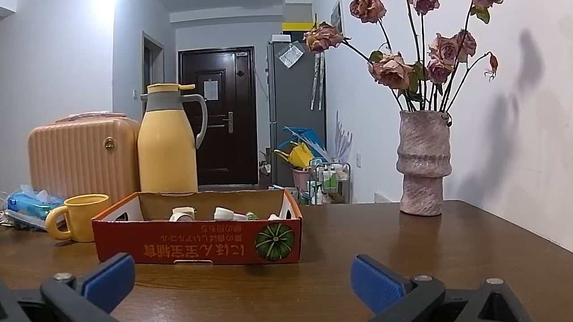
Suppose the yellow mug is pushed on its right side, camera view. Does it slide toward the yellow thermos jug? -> No.
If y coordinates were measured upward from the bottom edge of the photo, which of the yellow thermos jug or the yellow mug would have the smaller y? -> The yellow mug.
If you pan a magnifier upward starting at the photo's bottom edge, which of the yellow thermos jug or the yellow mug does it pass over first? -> The yellow mug.
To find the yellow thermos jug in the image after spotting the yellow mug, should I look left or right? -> Right.
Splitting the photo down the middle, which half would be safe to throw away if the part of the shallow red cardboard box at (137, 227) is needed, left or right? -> Right.
